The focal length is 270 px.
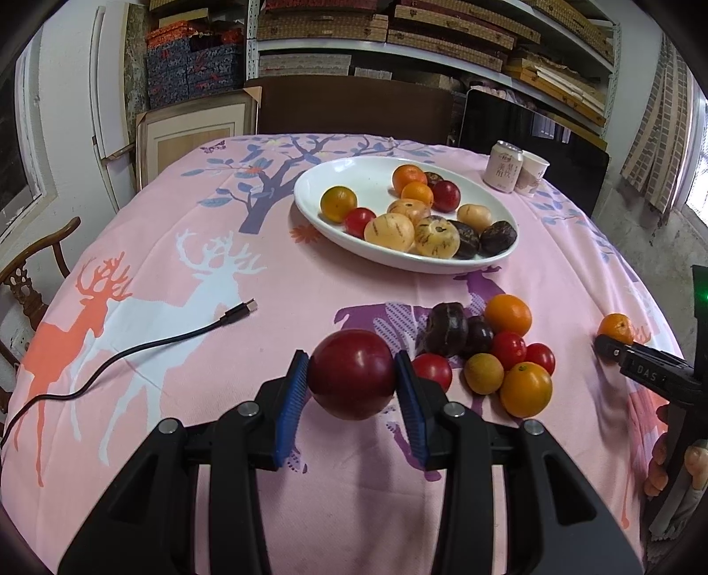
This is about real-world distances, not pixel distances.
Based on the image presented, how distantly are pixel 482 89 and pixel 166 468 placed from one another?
4.733 ft

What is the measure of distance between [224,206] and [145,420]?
0.837 ft

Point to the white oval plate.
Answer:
(310,195)

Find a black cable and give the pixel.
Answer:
(237,312)

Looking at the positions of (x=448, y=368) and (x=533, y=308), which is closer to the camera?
(x=448, y=368)

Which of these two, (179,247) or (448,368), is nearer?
(448,368)

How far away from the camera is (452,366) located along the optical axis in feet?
0.577

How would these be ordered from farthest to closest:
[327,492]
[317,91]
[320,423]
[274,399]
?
[317,91] > [320,423] > [327,492] > [274,399]

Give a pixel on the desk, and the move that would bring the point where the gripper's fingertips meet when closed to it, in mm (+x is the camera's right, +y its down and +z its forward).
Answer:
[177,212], offset (-210, -131, 143)

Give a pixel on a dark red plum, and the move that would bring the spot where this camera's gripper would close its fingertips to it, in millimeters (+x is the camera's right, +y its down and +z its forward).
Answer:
(352, 374), offset (1, -3, -29)

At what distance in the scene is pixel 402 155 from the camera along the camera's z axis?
1.553 feet

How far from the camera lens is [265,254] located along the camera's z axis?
9.51 inches

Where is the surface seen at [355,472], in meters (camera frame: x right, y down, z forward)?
(0.003, 0.097, 0.124)

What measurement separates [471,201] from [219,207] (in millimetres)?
326

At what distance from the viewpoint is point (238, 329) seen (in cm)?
18.2

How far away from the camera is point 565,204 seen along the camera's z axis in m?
0.436

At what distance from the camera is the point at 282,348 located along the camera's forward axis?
0.176 m

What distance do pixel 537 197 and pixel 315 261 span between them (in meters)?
0.498

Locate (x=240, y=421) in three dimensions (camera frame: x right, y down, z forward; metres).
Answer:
(-0.033, 0.038, 0.070)

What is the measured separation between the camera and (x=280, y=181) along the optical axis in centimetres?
35.1

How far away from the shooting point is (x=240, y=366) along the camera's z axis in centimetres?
16.2
